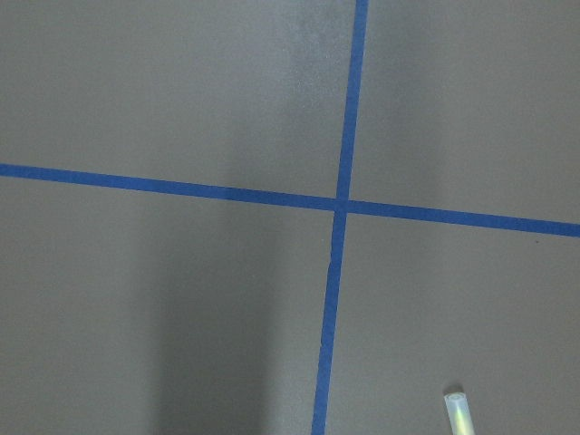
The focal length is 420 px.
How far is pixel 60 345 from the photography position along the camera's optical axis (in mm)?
329

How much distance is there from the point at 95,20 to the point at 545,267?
0.411m

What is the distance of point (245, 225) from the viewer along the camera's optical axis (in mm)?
330

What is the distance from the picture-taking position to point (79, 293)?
0.331m

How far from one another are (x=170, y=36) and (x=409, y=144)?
0.694 ft

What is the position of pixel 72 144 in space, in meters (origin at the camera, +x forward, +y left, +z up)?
(0.338, 0.176, 0.058)

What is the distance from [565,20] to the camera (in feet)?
1.087

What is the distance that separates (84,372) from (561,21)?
0.469 meters

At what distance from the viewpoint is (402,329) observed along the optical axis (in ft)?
1.057

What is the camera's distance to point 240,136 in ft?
1.096

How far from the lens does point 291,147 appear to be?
0.332 metres

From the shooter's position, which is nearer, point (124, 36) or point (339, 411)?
point (339, 411)

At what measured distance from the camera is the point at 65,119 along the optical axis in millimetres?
340

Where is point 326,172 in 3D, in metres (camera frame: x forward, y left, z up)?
(0.330, -0.029, 0.034)

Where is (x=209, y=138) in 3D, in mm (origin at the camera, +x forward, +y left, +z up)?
(335, 64, 62)

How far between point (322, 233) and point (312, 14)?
178 mm

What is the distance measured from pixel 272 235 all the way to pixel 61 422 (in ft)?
0.724

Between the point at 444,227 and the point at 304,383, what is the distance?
0.531 ft

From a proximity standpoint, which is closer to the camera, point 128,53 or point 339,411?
point 339,411

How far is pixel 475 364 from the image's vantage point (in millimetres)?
319
